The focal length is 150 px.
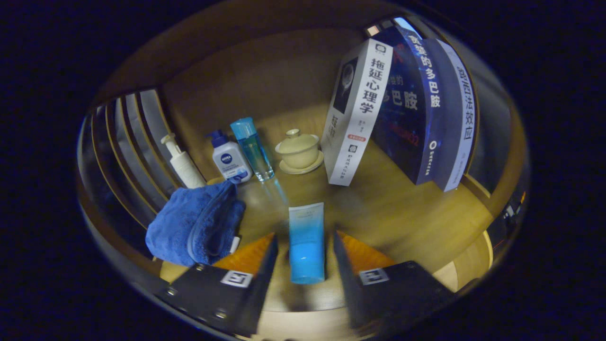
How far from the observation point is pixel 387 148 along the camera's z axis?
0.888ft

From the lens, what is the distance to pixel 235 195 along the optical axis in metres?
0.221

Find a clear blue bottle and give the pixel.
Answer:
(253,149)

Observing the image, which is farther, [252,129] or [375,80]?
[252,129]

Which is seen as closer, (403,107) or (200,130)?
(403,107)

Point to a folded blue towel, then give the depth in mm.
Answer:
[193,225], 138 mm

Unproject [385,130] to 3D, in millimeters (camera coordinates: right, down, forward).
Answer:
(148, -101, 254)

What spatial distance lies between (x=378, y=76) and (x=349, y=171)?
15.6 cm

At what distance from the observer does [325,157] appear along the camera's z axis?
0.287 m

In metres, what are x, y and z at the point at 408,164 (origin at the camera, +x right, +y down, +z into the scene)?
(0.159, -0.023, 0.206)

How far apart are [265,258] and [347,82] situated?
267 mm

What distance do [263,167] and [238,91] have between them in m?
0.198

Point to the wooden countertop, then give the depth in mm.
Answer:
(388, 208), 176 mm

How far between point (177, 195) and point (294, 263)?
0.252 meters

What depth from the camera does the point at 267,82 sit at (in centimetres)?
25.4

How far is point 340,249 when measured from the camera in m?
0.120

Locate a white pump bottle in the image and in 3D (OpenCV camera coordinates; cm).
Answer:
(182, 163), at (-24.6, -3.1, 23.2)

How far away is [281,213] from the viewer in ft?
0.701

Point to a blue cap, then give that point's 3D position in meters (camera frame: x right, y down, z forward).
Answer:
(218, 138), at (-0.166, -0.082, 0.248)

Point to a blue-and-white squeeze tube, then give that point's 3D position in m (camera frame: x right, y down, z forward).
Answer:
(306,244), at (0.000, 0.074, 0.136)

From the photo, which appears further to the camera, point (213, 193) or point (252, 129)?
point (252, 129)

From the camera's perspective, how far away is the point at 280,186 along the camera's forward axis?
0.271 metres

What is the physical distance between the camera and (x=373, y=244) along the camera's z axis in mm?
141
